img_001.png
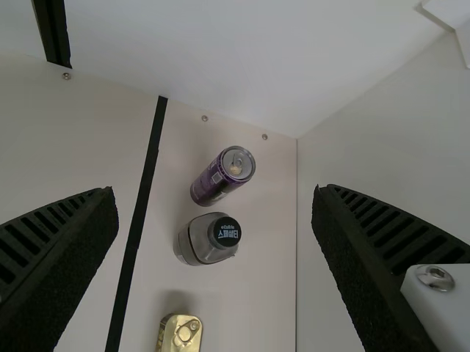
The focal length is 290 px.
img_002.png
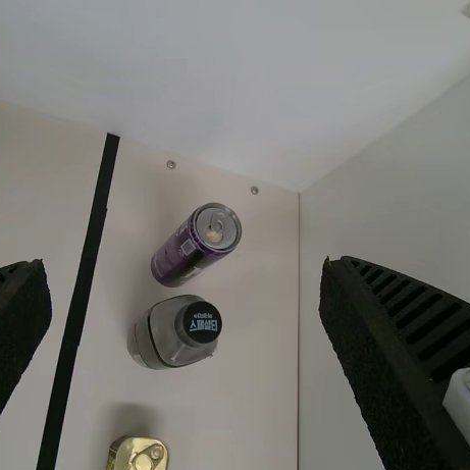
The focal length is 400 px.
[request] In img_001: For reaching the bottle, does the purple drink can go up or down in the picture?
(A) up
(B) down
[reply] B
